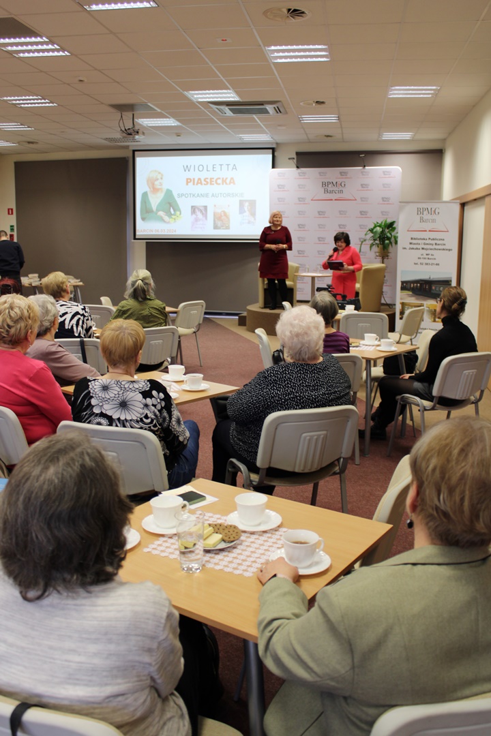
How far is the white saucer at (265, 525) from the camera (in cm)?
186.3
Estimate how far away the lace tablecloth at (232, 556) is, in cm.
170.0
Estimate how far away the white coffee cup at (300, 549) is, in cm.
158.7
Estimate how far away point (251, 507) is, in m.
1.833
